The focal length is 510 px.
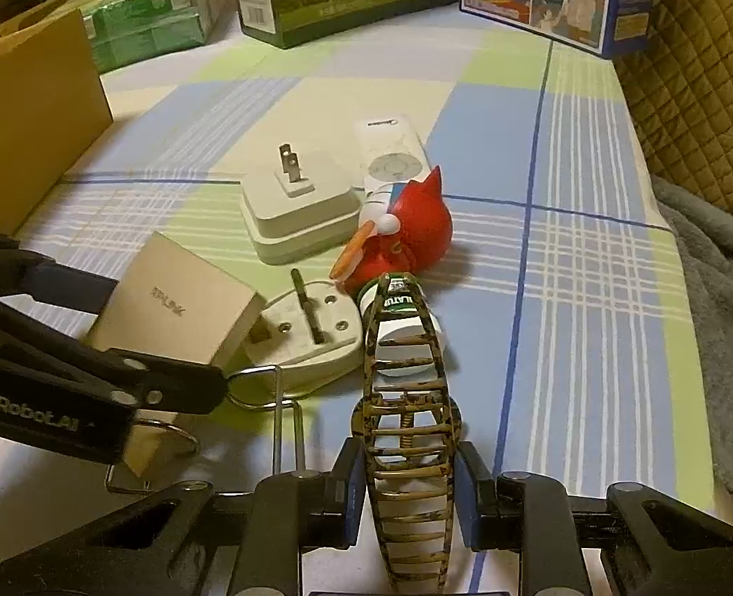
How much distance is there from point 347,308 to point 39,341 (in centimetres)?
12.5

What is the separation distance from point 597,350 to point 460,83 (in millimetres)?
295

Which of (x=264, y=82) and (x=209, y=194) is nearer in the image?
(x=209, y=194)

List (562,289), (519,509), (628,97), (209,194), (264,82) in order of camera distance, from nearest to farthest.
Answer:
(519,509), (562,289), (209,194), (264,82), (628,97)

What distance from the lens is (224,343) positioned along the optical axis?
0.187m

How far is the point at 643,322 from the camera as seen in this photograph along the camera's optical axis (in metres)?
0.220

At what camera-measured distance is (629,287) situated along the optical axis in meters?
0.236

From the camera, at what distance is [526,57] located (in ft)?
1.494

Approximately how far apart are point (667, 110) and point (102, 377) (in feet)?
2.187

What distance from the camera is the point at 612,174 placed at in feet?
1.009

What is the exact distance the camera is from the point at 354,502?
0.326 feet

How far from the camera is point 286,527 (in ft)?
0.244

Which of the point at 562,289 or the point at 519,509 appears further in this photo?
the point at 562,289

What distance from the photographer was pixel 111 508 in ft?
0.591

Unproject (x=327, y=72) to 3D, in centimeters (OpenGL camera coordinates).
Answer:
(-4.0, 21.6, -45.8)

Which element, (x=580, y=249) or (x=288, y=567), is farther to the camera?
(x=580, y=249)

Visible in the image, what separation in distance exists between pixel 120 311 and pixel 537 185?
0.812ft

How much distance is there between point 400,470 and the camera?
0.120 metres

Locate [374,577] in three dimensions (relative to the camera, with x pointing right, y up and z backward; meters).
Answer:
(0.001, -0.093, -0.153)

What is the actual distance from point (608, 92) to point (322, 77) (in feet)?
0.857

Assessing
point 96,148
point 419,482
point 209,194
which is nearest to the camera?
point 419,482

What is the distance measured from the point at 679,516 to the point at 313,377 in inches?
6.12

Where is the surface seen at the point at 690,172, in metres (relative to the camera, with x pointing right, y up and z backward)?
(0.438, 0.180, -0.584)
